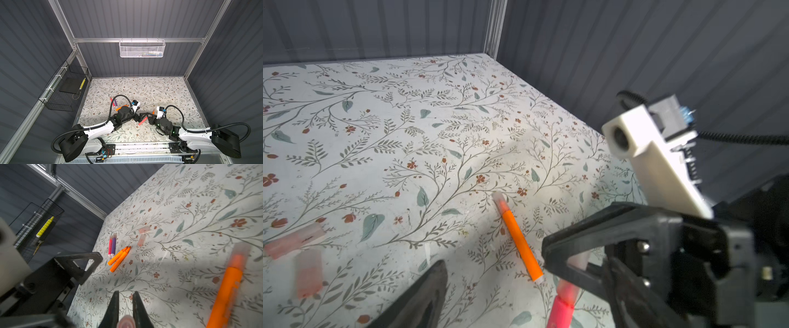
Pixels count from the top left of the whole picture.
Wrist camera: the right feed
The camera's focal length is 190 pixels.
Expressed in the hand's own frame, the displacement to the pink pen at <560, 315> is 3 cm to the right, 6 cm down and 1 cm forward.
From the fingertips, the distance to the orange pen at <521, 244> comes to 17 cm.
